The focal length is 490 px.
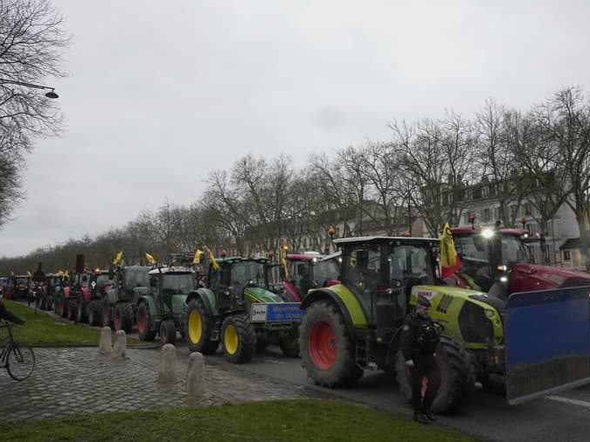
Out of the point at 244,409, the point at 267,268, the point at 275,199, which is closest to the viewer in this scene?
the point at 244,409

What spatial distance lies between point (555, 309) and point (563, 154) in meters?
24.6

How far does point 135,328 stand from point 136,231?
56.0 metres

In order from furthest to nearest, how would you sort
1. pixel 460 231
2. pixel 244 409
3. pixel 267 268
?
1. pixel 267 268
2. pixel 460 231
3. pixel 244 409

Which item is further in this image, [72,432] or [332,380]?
[332,380]

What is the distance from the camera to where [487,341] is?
6.44m

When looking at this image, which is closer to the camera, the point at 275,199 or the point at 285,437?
the point at 285,437

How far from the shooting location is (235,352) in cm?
1147

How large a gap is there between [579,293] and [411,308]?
242cm

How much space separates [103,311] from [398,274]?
1591cm

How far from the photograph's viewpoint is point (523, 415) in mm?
6663

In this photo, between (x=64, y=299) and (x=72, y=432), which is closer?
(x=72, y=432)

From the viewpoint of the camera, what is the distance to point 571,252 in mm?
56265

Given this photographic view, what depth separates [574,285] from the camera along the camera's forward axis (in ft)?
31.0

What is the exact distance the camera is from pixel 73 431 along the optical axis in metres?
5.30

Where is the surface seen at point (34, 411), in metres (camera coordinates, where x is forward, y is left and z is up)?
(6.39, 3.36, -2.47)

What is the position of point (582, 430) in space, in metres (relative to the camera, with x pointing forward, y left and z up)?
(5.95, -3.57, -2.60)

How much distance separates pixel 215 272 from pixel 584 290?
9104 millimetres

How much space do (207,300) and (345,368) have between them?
5.65 meters

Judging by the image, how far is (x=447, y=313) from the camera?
6964 mm

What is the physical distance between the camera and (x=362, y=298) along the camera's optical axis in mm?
8252

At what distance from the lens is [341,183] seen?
42.6m

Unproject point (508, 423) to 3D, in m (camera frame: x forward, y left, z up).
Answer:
(6.33, -2.81, -2.66)
